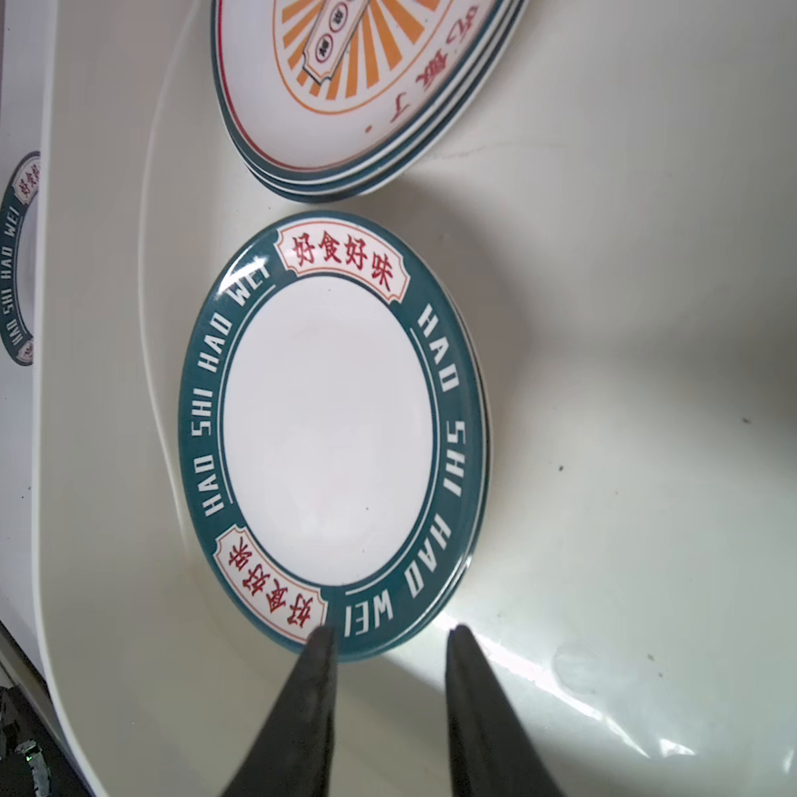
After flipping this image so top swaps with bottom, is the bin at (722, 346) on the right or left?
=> right
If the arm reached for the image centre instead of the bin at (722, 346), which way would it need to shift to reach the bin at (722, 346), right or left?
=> right
